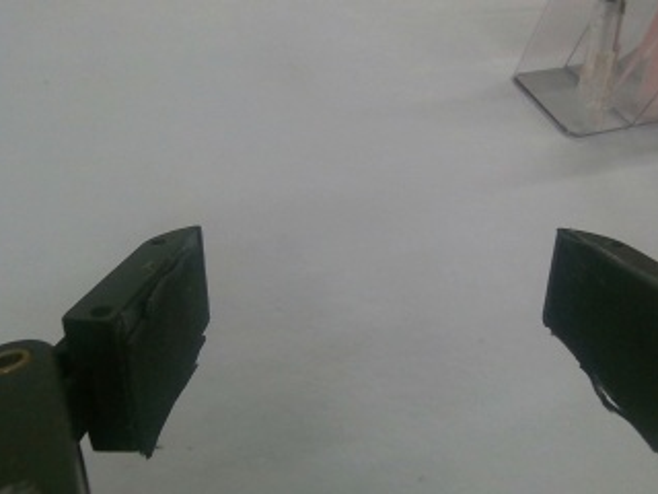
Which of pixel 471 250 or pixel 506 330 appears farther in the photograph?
pixel 471 250

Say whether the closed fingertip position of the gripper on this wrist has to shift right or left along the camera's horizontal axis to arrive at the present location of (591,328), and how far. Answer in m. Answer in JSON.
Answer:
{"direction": "right", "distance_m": 0.039}

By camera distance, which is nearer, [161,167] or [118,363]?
[118,363]

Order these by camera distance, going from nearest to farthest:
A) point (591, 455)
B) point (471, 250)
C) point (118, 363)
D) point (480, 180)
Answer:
point (118, 363) → point (591, 455) → point (471, 250) → point (480, 180)

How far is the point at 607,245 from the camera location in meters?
0.084

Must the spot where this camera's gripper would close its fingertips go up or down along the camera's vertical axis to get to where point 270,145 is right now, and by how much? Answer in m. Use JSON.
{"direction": "up", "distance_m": 0.049}

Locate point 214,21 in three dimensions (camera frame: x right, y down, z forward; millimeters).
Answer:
(-68, -134, 265)

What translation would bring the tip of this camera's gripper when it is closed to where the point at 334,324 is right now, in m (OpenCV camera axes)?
(-0.009, 0.025, 0.046)

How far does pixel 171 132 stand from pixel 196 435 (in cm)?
13.5

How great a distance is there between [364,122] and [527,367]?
136mm

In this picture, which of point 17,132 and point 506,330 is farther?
point 17,132

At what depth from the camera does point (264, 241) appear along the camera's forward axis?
0.175 metres

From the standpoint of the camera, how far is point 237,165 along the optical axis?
0.198 m

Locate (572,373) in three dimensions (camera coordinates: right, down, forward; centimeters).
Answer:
(8.6, 4.5, 15.6)

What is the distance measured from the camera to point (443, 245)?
0.184 meters

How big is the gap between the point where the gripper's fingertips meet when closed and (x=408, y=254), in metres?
0.071

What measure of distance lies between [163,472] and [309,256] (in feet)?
0.283

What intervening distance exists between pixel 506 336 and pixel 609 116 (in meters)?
0.143

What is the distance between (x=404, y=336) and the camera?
0.158 meters

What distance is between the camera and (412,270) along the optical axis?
175 millimetres

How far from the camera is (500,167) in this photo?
0.710 ft

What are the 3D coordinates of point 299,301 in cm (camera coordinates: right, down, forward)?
(-1.1, 2.0, 16.1)

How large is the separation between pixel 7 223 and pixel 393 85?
0.194m

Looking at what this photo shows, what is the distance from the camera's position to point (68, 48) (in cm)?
23.4

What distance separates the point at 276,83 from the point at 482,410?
18.4cm

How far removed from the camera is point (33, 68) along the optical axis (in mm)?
221

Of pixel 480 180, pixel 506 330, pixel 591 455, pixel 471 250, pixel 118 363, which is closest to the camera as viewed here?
pixel 118 363
